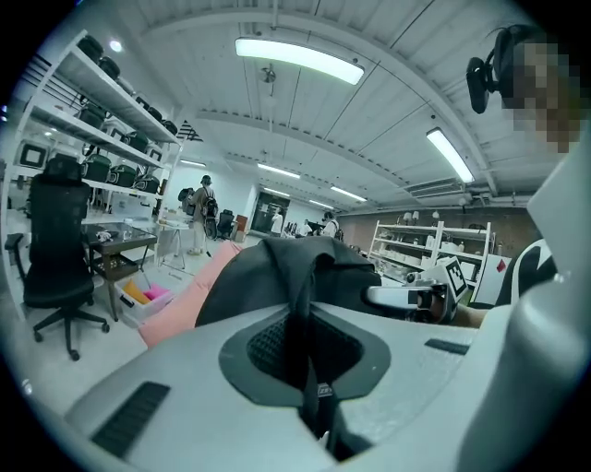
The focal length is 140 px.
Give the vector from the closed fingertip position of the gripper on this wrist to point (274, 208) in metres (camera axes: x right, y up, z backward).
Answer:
(-0.922, 1.112, -5.188)

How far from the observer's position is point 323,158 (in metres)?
3.262

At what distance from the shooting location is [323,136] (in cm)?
245.8

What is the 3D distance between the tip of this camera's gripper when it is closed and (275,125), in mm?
3226

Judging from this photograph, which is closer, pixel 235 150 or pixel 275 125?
pixel 275 125

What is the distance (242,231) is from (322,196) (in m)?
3.310

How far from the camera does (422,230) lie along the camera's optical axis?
2.706m

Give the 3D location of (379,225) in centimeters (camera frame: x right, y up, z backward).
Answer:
(257.6, 33.7, -404.1)

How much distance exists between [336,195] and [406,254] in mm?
3135

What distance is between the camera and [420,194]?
2699 mm

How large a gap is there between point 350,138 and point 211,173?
485.5cm

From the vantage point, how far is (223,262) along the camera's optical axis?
2.589 feet

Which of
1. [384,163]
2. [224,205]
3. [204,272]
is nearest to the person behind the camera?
[204,272]

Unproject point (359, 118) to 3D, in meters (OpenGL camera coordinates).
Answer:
(0.962, 1.854, -1.702)

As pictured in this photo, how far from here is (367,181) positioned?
3.721 meters

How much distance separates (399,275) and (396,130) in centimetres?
310.6

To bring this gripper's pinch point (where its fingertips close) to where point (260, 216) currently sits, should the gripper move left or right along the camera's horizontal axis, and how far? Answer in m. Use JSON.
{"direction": "left", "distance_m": 1.450}

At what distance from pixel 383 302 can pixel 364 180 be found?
14.381ft

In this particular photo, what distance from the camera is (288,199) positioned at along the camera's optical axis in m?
5.310

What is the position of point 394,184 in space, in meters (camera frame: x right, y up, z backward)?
(2.406, 1.284, -2.971)

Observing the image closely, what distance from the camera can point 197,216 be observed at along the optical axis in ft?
8.356

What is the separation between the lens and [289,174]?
379.3 centimetres

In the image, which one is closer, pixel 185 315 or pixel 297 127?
pixel 185 315

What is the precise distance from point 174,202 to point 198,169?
1575 mm

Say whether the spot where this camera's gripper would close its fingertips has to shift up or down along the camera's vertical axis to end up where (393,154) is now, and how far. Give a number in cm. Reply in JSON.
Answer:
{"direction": "up", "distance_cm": 167.1}

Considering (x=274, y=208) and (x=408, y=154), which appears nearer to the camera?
(x=408, y=154)

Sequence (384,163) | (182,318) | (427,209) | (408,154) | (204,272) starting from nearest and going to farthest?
(182,318), (204,272), (408,154), (384,163), (427,209)
